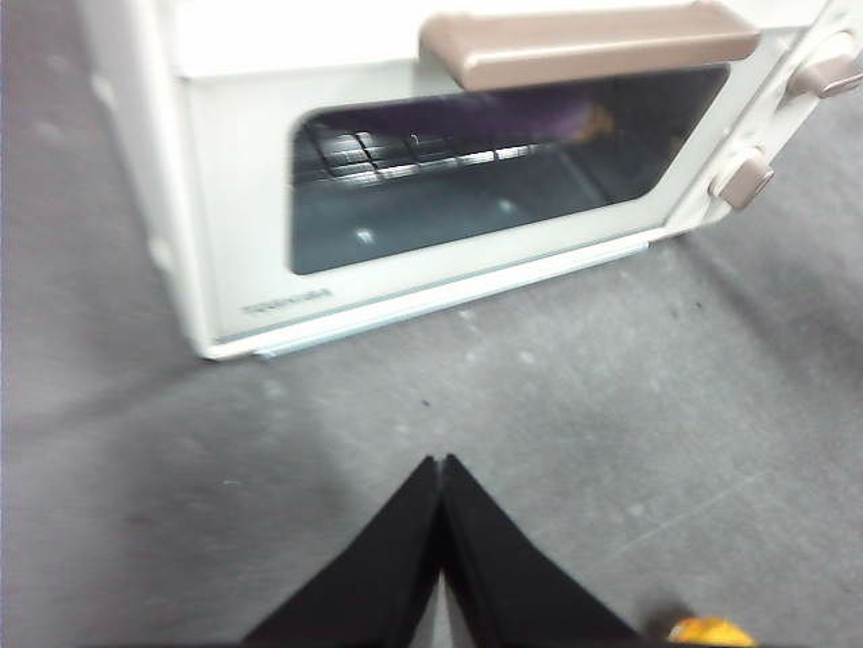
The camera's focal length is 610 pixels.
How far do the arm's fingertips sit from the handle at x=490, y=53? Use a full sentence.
The handle at x=490, y=53 is located 5.1 in from the end effector's fingertips.
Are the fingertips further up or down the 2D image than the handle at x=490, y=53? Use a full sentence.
In the 2D image, the fingertips appear further down.
